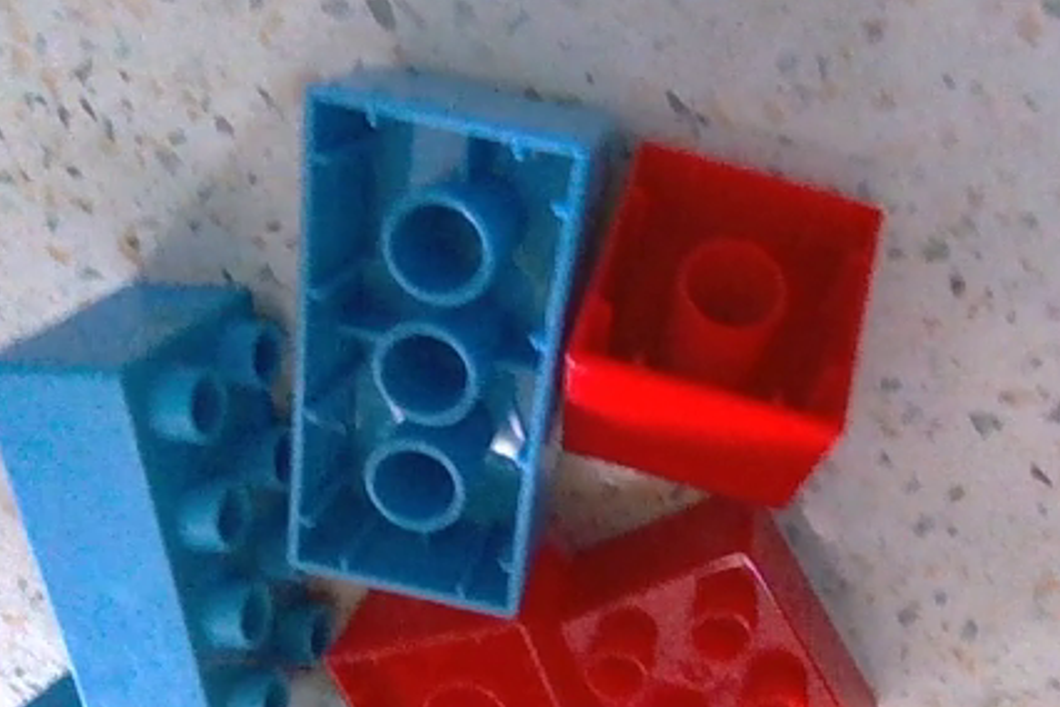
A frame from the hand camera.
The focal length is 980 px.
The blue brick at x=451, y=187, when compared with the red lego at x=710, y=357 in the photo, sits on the left.
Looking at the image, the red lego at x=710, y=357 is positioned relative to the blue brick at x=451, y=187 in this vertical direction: down.
